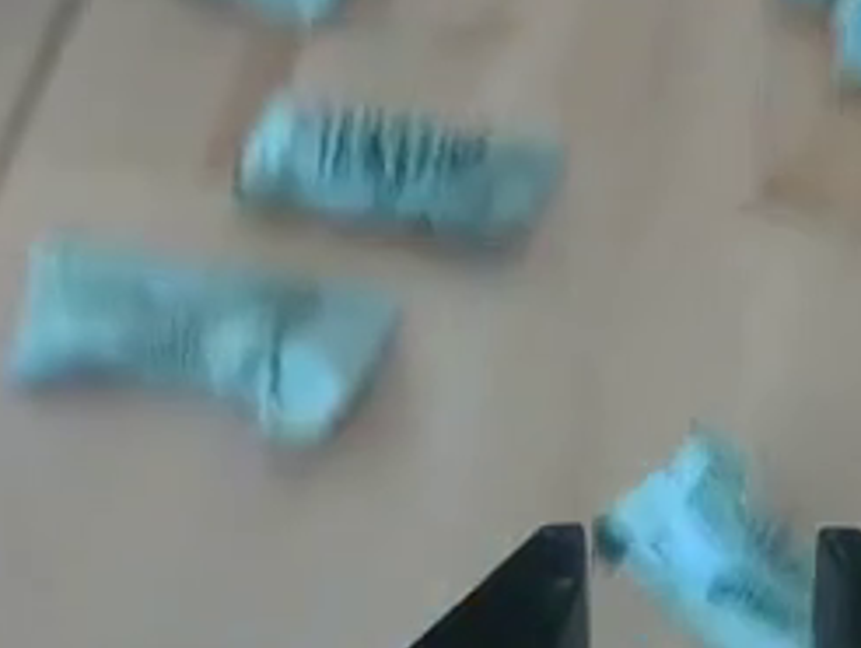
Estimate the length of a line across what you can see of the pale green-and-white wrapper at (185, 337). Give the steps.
Physical span ≈ 5.7 cm
Edges: (24, 304), (373, 376)
Span in the image = sqrt((373 - 24)^2 + (376 - 304)^2) = 356 px
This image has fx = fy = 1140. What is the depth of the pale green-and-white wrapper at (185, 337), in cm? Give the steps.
Distance = focal length * physical span / span in the image = 1140 * 5.7 / 356 = 18.3 cm
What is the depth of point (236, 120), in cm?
20.5
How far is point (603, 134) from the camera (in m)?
0.21
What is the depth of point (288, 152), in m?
0.19
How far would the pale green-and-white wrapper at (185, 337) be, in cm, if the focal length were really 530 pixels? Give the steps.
Distance = focal length * physical span / span in the image = 530 * 5.7 / 356 = 8.5 cm
